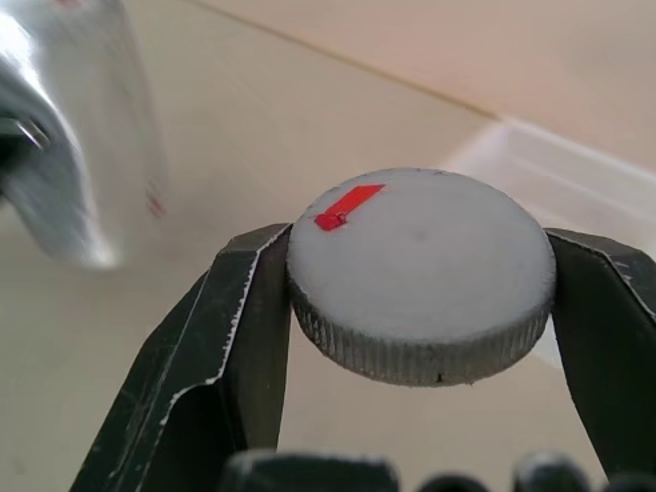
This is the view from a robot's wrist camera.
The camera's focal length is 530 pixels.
Across, is the lid at (x=420, y=270) bigger than 9 centimetres? (Y/N) N
How far does the camera sit from the lid at (x=420, y=270), in cm? Don't use digits. Nine centimetres
